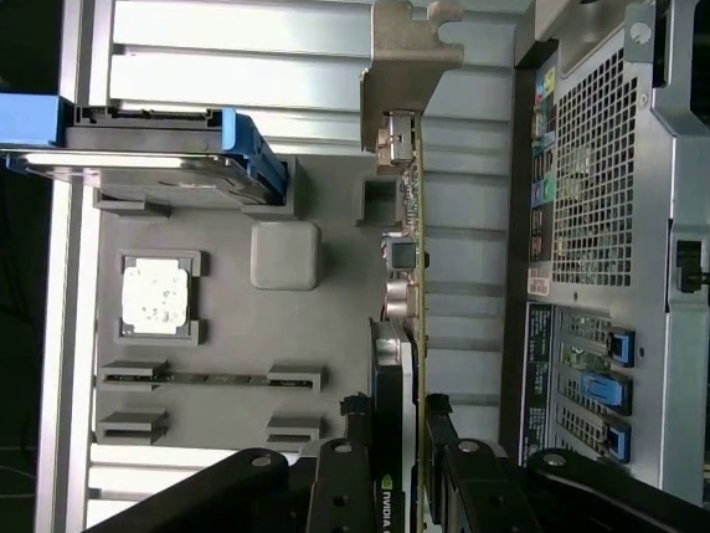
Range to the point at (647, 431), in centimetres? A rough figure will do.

19 cm

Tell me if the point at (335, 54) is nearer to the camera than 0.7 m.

yes

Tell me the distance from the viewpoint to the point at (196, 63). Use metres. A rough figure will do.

0.35 m

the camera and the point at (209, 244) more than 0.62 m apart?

no

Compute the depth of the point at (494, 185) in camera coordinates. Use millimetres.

349 mm

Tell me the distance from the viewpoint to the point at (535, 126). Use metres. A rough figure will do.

0.32 m

